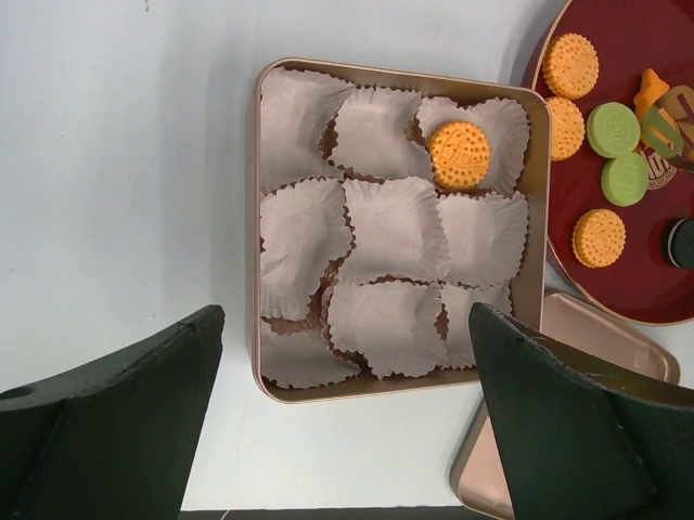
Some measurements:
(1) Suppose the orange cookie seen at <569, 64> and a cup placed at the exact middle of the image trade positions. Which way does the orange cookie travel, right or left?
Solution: left
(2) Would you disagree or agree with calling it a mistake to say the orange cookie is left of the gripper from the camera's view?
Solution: agree
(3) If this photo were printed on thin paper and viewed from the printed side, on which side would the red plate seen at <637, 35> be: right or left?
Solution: right
